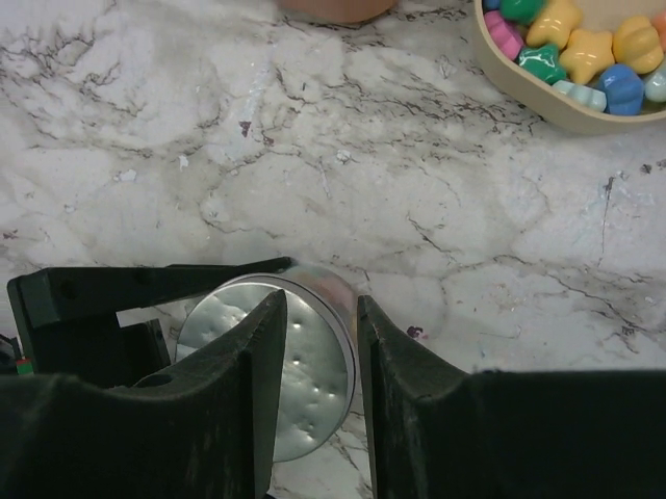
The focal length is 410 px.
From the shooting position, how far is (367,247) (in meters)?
0.23

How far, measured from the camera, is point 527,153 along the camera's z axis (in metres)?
0.20

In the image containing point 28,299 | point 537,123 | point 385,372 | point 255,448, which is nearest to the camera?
point 385,372

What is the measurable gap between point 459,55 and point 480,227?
0.09 meters

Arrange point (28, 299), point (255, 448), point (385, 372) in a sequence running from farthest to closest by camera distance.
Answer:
point (28, 299) → point (255, 448) → point (385, 372)

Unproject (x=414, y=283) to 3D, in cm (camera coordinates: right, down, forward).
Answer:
(4.3, 1.7, 22.3)

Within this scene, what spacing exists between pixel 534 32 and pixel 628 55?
0.129 ft

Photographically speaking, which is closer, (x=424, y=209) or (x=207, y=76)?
(x=424, y=209)

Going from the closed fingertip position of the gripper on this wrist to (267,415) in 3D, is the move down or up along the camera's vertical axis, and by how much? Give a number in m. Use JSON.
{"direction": "down", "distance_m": 0.029}

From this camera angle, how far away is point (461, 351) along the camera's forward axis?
22.1 centimetres

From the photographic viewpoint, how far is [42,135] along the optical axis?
0.904 ft

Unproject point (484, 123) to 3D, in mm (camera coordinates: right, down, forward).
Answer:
(75, -66, 206)

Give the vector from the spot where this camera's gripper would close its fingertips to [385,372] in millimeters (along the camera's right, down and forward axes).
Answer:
(16, 5, -68)

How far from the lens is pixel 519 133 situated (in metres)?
0.20

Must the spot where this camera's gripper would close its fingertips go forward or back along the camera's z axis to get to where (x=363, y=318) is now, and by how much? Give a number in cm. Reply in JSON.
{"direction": "back", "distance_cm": 2.8}

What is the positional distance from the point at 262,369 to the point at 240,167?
158 millimetres

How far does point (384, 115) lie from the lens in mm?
218

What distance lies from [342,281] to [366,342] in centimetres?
12.3

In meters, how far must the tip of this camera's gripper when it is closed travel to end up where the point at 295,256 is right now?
0.09

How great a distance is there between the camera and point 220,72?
239 millimetres

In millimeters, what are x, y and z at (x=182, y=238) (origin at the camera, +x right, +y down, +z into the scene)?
(-97, -9, 256)

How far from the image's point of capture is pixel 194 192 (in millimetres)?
251

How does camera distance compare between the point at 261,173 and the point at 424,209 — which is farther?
the point at 261,173

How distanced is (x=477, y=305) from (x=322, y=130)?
127 mm

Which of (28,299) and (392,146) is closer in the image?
(28,299)

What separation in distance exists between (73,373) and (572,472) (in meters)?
0.18

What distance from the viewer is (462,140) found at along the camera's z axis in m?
0.21
